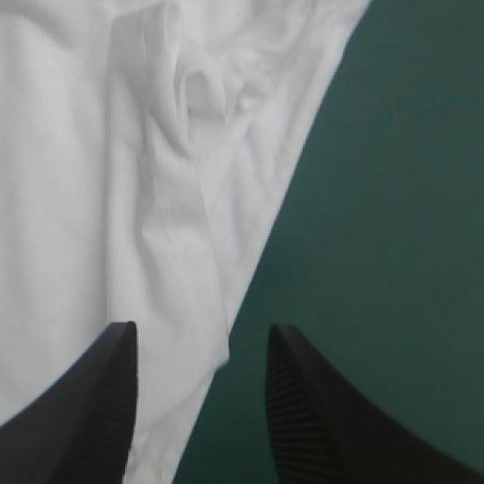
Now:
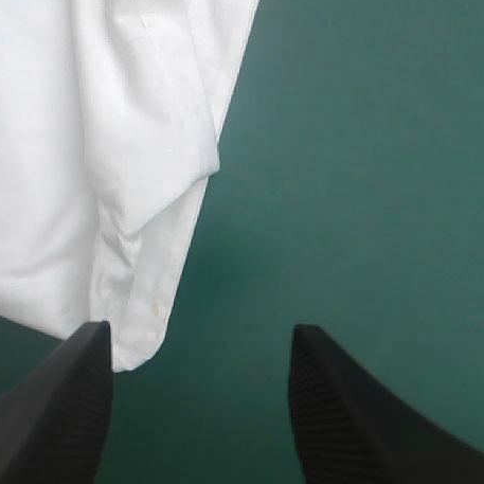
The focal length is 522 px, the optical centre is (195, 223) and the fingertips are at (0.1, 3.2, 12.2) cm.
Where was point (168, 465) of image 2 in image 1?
out of view
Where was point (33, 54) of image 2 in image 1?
[68, 248]
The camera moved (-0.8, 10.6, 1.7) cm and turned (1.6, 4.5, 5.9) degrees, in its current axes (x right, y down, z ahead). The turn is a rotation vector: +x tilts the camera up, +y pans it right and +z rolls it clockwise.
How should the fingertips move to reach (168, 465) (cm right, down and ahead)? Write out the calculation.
In image 1: out of view, so can't triangulate
Estimated depth ≈ 25.9 cm
Right of the camera = (x - centre x) · depth / focal length = (168 - 195) · 25.9 / 522 = -1.3 cm
Down from the camera = (y - centre y) · depth / focal length = (465 - 223) · 25.9 / 522 = 12.0 cm
Offset = (right, down, depth) - fingertips = (-1.3, 12.0, 25.9) - (0.1, 3.2, 12.2) = (-1.4, 8.8, 13.7) cm
Would closing now pinch that exact spot? no
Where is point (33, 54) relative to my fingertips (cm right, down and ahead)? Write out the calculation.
In image 1: (68, 248)
Lens distortion: small
With the camera's turn undone = (68, 248) rotated by (-1.6, -4.5, -5.9) degrees = (28, 279)
Parallax in y = 279 - 54 = 225 px
Pixels from centre = 279 - 223 = 56 px
Depth = (focal length · move down - pixels from centre · move ahead) / parallax = (522 · 10.6 - 56 · 1.7) / 225 = (5533.2 - 95.2) / 225 = 5438 / 225 = 24.2 cm
Right of the camera = (x - centre x) · depth / focal length = (33 - 195) · 24.2 / 522 = -7.5 cm
Down from the camera = (y - centre y) · depth / focal length = (54 - 223) · 24.2 / 522 = -7.8 cm
Offset = (right, down, depth) - fingertips = (-7.5, -7.8, 24.2) - (0.1, 3.2, 12.2) = (-7.6, -11.0, 12.0) cm
Would closing now pinch that exact spot? no
